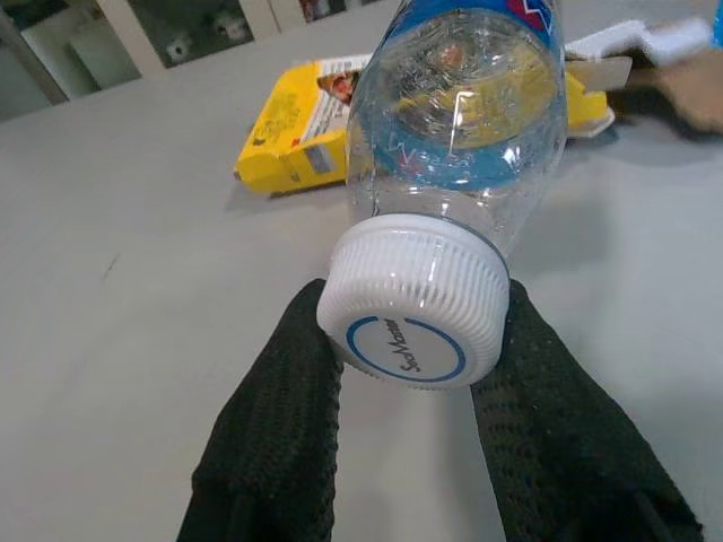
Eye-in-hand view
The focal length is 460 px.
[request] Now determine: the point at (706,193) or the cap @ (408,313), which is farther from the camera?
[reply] The point at (706,193).
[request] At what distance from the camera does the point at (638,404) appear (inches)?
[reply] 5.3 in.
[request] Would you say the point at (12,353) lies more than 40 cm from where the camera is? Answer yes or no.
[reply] No.
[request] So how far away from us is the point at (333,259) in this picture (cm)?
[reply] 7.7 cm.
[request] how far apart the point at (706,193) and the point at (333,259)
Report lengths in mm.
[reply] 187 mm.
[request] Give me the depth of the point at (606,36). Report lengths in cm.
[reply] 23.0 cm.
